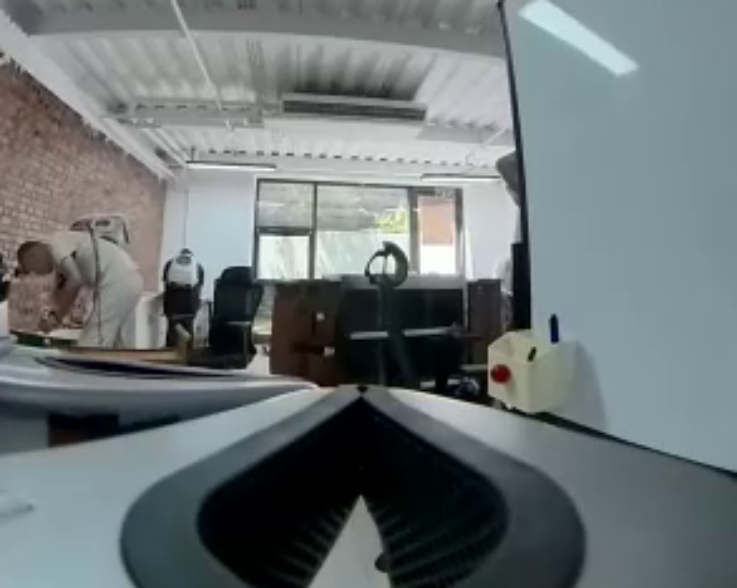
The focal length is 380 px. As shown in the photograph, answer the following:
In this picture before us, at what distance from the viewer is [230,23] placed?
6.737 feet

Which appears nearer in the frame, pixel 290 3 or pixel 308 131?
pixel 290 3

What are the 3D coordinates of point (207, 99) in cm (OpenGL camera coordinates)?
(-167.9, 193.2, -337.2)

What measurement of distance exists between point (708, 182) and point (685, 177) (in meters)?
0.032

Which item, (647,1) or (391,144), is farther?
(391,144)

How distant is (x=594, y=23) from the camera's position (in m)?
0.458

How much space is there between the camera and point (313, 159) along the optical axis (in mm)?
4410

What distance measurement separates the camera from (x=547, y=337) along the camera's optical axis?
65.3cm

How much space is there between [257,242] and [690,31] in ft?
14.852

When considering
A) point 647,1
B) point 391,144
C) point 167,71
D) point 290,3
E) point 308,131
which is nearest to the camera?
point 647,1

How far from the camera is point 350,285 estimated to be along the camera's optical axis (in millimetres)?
1909

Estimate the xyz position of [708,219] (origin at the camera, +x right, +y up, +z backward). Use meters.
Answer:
(0.405, 0.068, -0.359)

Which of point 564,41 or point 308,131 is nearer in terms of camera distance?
point 564,41

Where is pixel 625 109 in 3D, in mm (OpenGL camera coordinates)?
(378, 252, -444)

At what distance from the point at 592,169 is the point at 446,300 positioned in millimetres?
1649

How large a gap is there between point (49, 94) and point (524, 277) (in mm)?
3581

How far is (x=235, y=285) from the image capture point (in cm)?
316.5

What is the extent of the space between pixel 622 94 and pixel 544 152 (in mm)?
189

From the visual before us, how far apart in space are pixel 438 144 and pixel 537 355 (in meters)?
4.282

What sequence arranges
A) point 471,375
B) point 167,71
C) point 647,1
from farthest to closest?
1. point 167,71
2. point 471,375
3. point 647,1

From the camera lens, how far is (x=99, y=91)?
9.924 ft

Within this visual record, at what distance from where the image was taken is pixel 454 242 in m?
4.661

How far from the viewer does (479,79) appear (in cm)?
301.6
